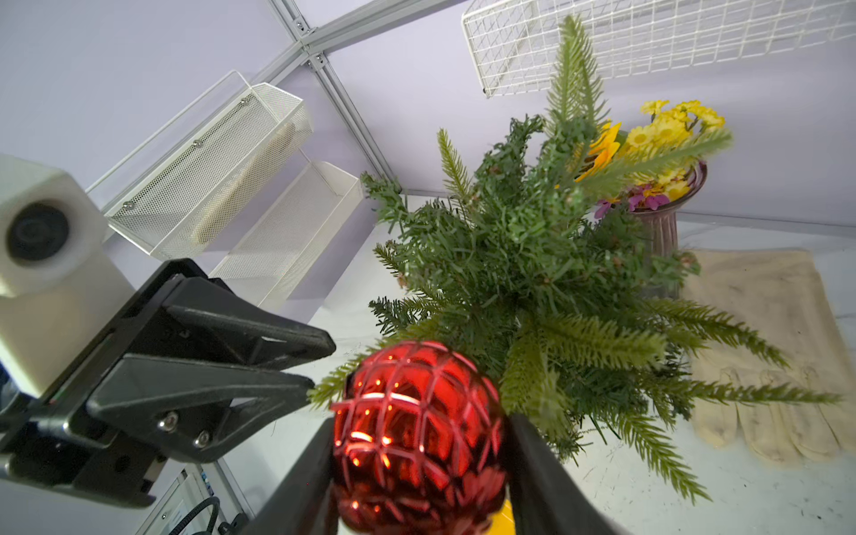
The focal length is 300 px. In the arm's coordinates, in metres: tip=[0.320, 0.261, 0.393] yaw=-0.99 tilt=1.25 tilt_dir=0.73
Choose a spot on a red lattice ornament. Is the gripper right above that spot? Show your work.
Red lattice ornament: at (417, 471)
Going straight down, the gripper lands at: (424, 433)
Error right in the picture ≈ 0.011 m (measured in the arm's xy plane; from this camera angle, the point appears left of the landing spot)
Error up in the picture ≈ -0.014 m
Picture right, in the arm's axes = (cos(yaw), sin(yaw)) = (cos(-0.99), sin(-0.99)) = (0.549, -0.836)
Picture up, in the arm's axes = (-sin(yaw), cos(yaw)) = (0.836, 0.549)
Move = error right · picture right + error up · picture up = 0.011 · (0.549, -0.836) + (-0.014) · (0.836, 0.549) = (-0.006, -0.017) m
Target = tip + move = (0.320, 0.261) + (-0.006, -0.017) = (0.314, 0.244) m
Length of the move = √((-0.006)² + (-0.017)²) = 0.018 m
Lined up (within 0.02 m)? 0.018 < 0.02, so yes
